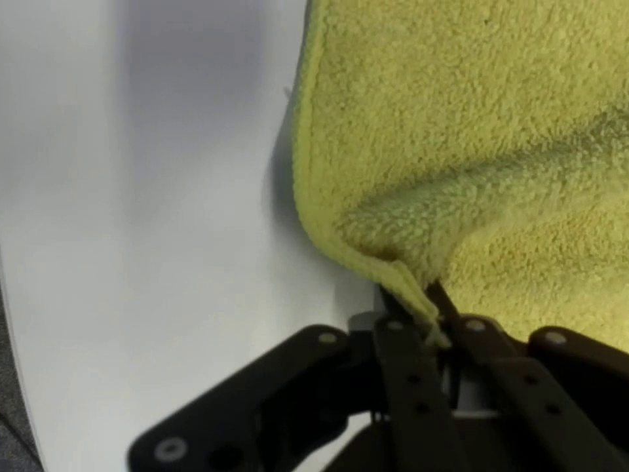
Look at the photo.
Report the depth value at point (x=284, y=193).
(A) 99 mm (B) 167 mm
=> (B)
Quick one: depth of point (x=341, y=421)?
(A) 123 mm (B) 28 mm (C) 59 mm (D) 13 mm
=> (A)
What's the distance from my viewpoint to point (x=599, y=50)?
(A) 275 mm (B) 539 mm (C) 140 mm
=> (C)
